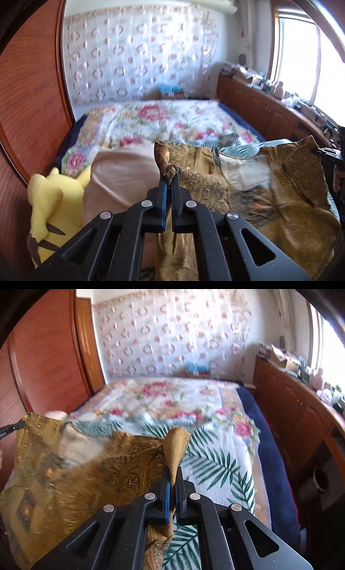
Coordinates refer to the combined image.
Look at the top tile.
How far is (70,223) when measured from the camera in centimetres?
25.5

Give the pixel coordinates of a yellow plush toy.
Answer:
(51,201)

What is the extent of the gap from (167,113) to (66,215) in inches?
39.03

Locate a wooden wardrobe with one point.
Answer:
(32, 90)

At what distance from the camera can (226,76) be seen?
5.872 feet

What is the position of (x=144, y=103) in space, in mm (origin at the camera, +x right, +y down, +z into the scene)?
(-245, -400, 1238)

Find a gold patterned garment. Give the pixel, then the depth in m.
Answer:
(254, 179), 0.246 m

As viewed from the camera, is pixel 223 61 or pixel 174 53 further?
pixel 223 61

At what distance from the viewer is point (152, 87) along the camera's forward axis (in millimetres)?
1813

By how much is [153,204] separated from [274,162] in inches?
14.66

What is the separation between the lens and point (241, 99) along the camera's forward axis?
5.225 ft

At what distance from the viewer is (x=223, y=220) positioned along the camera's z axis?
6.4 centimetres

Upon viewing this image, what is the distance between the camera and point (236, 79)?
5.252ft

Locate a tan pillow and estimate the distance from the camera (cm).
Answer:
(123, 173), 21.7 cm

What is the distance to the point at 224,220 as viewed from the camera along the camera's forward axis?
64 millimetres

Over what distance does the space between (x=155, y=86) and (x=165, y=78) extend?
18.0 centimetres

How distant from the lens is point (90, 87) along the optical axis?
60.63 inches

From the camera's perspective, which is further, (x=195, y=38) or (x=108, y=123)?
(x=195, y=38)

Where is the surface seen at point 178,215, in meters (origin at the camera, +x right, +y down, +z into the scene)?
(0.005, 0.041, 0.070)

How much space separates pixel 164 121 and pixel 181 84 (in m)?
1.191

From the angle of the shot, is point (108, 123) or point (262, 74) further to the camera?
point (262, 74)
